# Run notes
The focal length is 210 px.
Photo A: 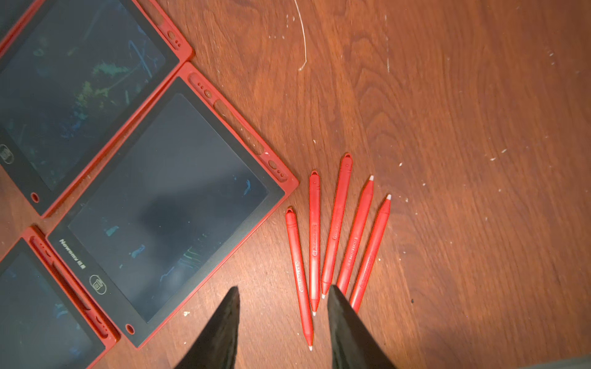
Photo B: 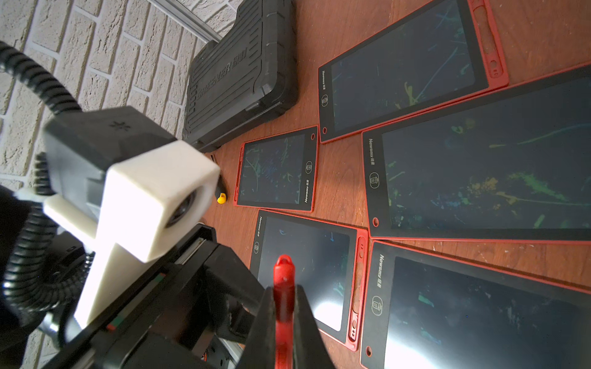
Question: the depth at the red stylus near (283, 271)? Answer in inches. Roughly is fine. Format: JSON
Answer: {"answer_in": 3}

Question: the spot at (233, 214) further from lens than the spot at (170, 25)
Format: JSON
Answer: {"answer": false}

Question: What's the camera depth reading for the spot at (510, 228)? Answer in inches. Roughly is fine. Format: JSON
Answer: {"answer_in": 8}

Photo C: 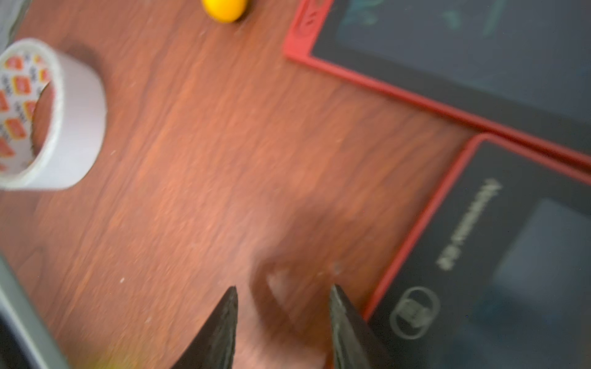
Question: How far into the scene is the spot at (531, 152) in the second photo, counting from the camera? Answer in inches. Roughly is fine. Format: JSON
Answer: {"answer_in": 8}

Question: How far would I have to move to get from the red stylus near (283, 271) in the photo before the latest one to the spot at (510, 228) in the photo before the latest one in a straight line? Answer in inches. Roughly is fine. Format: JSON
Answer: {"answer_in": 9}

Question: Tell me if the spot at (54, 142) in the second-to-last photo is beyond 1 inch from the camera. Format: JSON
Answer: {"answer": true}

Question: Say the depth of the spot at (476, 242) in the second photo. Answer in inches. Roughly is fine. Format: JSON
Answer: {"answer_in": 8}

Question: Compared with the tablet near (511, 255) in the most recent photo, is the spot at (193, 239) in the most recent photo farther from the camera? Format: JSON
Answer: {"answer": true}

